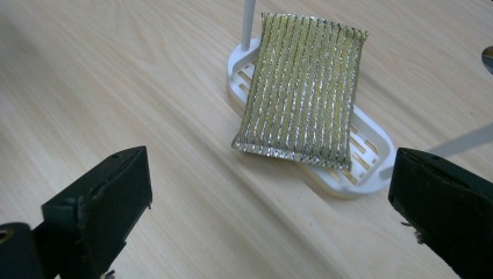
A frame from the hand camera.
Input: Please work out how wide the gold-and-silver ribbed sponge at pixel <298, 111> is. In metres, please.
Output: About 0.085 m
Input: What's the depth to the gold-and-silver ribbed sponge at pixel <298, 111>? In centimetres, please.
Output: About 20.2 cm
